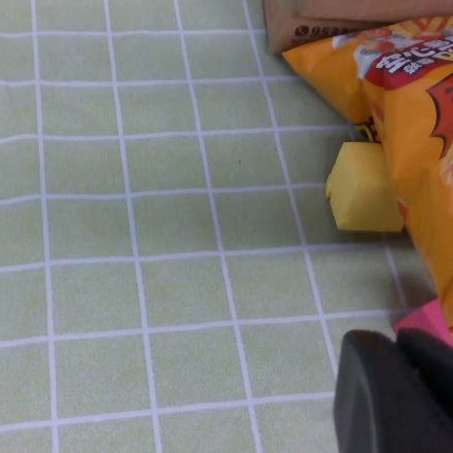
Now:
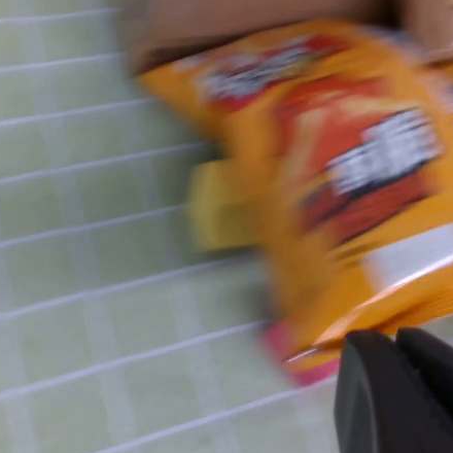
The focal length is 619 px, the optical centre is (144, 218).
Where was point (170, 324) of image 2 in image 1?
[298, 293]
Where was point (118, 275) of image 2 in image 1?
[250, 239]
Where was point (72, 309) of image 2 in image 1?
[204, 264]
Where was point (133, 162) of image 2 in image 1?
[269, 134]
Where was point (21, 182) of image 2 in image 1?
[161, 139]
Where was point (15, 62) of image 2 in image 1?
[162, 28]
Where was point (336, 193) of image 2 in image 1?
out of view
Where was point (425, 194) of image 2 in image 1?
out of view
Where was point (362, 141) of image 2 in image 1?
out of view
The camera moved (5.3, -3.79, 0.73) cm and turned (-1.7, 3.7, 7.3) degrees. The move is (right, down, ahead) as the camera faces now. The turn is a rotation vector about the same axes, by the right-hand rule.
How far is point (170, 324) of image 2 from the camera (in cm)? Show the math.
In image 1: (298, 293)
Lens distortion: small
With the camera's turn undone = (298, 293) rotated by (1.7, -3.7, -7.3) degrees = (263, 256)
Shift in x = 263 − 170 = 93 px
Pixels from centre = 263 − 144 = 119 px
Depth = (focal length × move right − pixels from centre × move ahead) ÷ shift = (619 × 5.3 − 119 × 0.73) ÷ 93 = (3280.7 − 86.87) ÷ 93 = 3193.83 ÷ 93 = 34.3 cm
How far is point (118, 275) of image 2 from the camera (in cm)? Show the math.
In image 1: (250, 239)
Lens distortion: small
With the camera's turn undone = (250, 239) rotated by (1.7, -3.7, -7.3) degrees = (210, 210)
Shift in x = 210 − 118 = 92 px
Pixels from centre = 210 − 144 = 66 px
Depth = (focal length × move right − pixels from centre × move ahead) ÷ shift = (619 × 5.3 − 66 × 0.73) ÷ 92 = (3280.7 − 48.18) ÷ 92 = 3232.52 ÷ 92 = 35.1 cm
